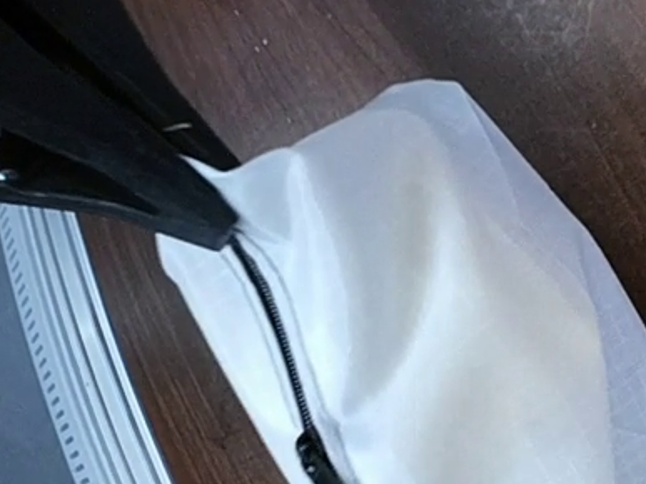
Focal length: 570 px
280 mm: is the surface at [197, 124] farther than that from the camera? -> No
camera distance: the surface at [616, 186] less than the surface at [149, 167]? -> No
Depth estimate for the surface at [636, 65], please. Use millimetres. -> 164
